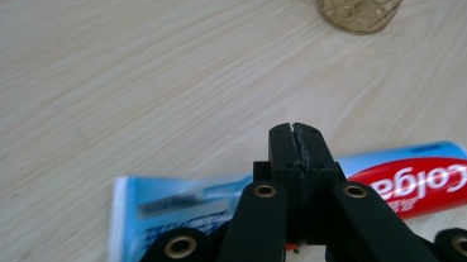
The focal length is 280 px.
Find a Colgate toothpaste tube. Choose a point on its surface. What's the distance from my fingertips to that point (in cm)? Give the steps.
Where the fingertips would meet: pixel (291, 146), depth ≈ 11.4 cm
Colgate toothpaste tube: pixel (425, 176), depth ≈ 13.9 cm
Forward = object depth - fingertip depth = 13.9 - 11.4 = 2.5 cm
Right of the fingertips ≈ 7.0 cm
Down from the fingertips ≈ 1.7 cm
Total distance = sqrt(forward^2 + right^2 + down^2) = sqrt(2.5^2 + 7.0^2 + 1.7^2) = 7.6 cm
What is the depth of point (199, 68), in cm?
20.5
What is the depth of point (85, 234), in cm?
13.8
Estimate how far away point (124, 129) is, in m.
0.172
